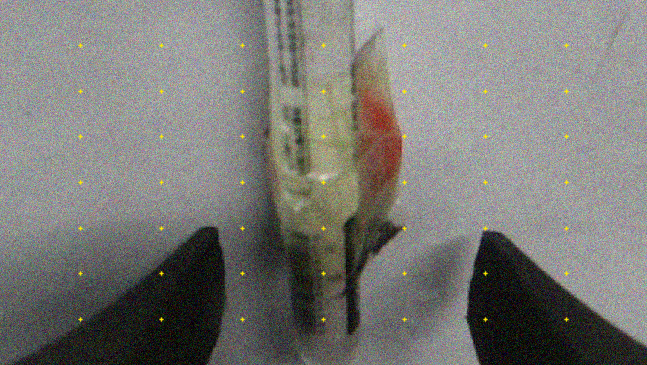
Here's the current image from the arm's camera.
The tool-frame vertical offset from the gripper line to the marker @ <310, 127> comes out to 3.7 cm up.
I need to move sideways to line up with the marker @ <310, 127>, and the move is 0.7 cm to the left.
